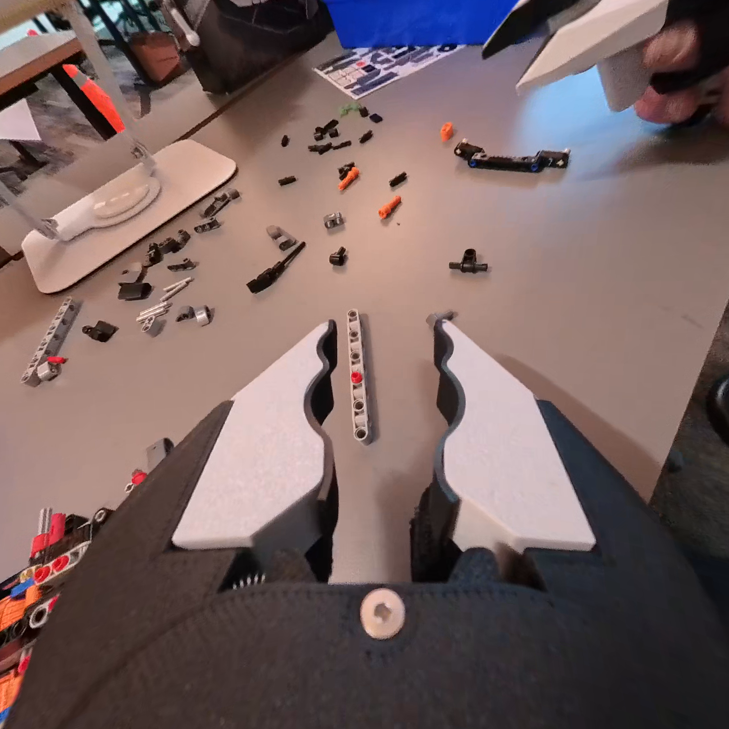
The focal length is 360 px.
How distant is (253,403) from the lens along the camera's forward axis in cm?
9.3

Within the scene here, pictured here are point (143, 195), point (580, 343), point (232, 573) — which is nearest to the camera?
point (232, 573)

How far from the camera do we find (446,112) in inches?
13.59

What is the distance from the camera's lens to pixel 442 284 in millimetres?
231

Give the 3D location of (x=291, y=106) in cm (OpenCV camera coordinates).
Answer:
(-9.0, -32.2, 45.5)

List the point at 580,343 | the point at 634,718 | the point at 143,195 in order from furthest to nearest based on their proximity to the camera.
the point at 143,195
the point at 580,343
the point at 634,718

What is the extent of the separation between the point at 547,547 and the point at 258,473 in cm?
5.5

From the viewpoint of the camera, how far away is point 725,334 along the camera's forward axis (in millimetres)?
891

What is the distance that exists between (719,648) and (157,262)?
393mm

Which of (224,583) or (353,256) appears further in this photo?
(353,256)

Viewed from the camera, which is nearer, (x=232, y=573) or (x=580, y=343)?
(x=232, y=573)

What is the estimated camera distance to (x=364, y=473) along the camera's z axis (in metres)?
0.18

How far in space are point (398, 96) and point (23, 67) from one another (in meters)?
1.57

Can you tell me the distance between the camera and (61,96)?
4117mm

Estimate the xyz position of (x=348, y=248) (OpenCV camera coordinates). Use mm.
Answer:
(-11, -88, 276)

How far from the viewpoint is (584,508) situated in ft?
0.21

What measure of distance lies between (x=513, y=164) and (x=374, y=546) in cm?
27.7

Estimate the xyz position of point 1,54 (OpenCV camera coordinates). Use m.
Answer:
(-1.403, -1.208, 1.486)

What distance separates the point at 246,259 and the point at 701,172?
32.5 cm

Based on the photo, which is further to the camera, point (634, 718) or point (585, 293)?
point (585, 293)

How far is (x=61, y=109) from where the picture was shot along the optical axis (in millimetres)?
3900

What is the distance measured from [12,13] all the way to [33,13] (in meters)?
0.02

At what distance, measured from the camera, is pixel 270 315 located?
0.26m
